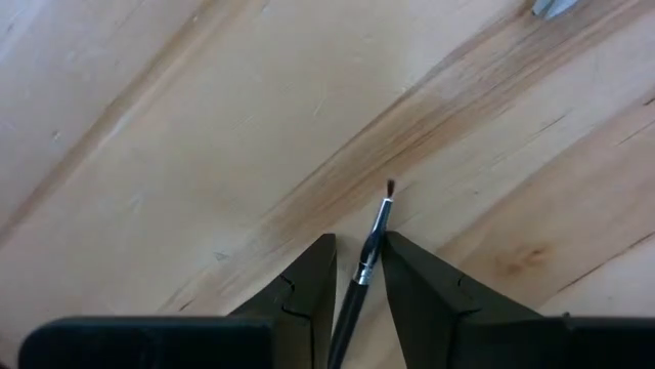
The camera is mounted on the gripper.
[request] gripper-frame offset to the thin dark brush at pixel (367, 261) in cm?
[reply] Right: 0.2 cm; down: 0.3 cm; back: 0.5 cm
